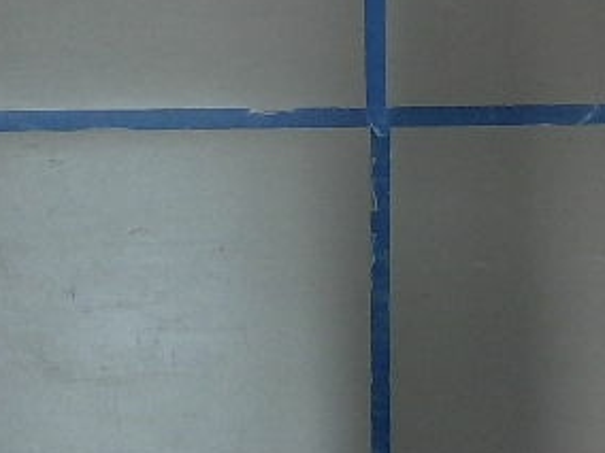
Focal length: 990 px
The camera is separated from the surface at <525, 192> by 489 millimetres.
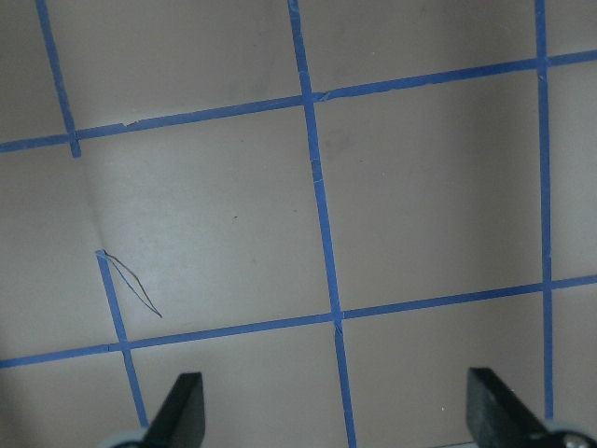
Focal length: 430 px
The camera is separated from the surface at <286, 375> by 512 millimetres.
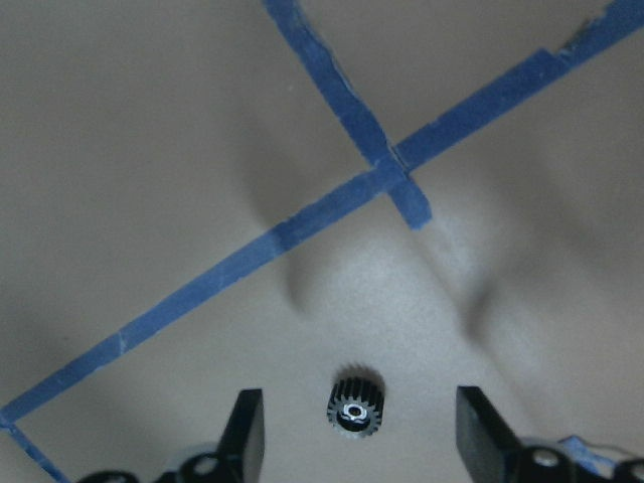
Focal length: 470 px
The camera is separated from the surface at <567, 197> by 145 millimetres.
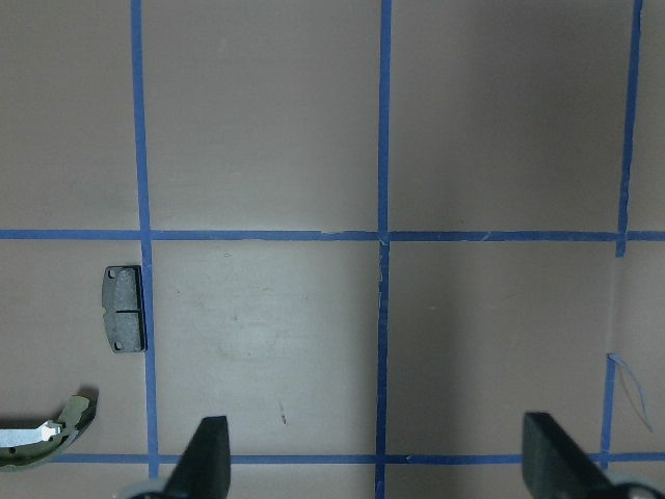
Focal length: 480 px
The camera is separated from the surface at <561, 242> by 490 millimetres.
